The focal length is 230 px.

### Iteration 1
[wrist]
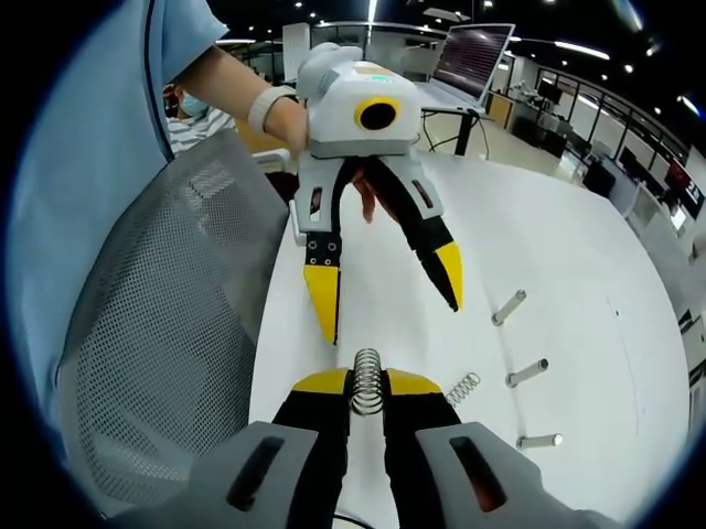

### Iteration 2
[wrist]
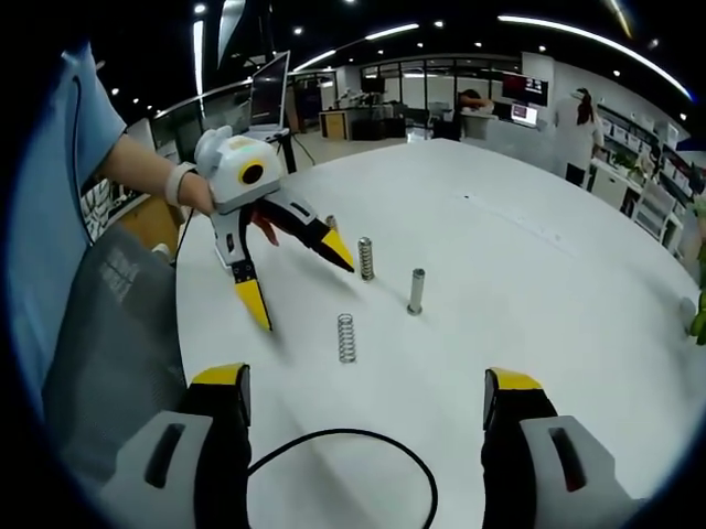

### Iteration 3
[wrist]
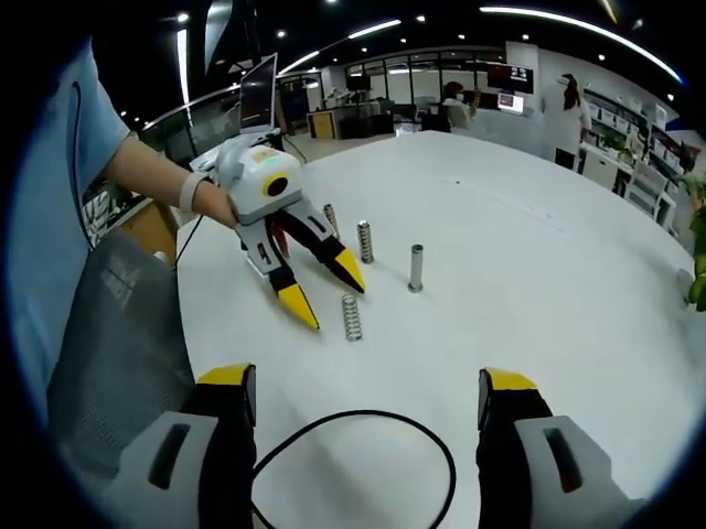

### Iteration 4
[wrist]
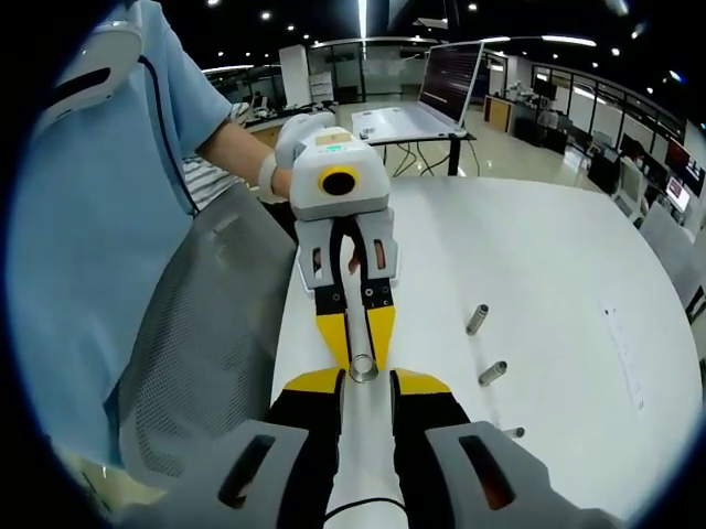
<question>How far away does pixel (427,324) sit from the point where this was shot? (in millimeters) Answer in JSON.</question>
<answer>{"value_mm": 303}</answer>
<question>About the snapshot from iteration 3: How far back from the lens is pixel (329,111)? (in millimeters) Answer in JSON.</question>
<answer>{"value_mm": 4009}</answer>
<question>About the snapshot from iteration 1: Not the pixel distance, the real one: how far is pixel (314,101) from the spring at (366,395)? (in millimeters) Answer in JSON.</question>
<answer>{"value_mm": 176}</answer>
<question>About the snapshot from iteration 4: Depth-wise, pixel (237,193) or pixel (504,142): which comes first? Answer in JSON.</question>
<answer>{"value": "pixel (237,193)"}</answer>
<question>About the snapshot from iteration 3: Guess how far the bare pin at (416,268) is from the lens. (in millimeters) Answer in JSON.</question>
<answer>{"value_mm": 239}</answer>
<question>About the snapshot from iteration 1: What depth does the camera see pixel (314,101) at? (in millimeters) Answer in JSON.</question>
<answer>{"value_mm": 122}</answer>
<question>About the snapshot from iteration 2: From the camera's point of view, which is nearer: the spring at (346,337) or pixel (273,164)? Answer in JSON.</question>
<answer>{"value": "pixel (273,164)"}</answer>
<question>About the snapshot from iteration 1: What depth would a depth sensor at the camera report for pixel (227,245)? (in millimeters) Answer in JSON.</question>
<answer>{"value_mm": 247}</answer>
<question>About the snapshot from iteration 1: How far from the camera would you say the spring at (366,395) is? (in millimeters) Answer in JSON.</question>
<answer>{"value_mm": 103}</answer>
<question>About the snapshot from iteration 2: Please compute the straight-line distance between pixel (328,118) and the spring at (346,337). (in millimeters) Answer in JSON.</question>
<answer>{"value_mm": 5364}</answer>
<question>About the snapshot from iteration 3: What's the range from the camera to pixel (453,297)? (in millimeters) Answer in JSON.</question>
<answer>{"value_mm": 247}</answer>
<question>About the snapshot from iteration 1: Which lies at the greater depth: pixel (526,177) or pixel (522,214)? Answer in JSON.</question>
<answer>{"value": "pixel (526,177)"}</answer>
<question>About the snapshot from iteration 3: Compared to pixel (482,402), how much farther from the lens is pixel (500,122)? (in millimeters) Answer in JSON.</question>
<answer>{"value_mm": 732}</answer>
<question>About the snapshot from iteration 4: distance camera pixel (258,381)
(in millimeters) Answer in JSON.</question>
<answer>{"value_mm": 277}</answer>
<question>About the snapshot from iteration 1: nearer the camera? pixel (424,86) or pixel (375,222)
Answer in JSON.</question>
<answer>{"value": "pixel (375,222)"}</answer>
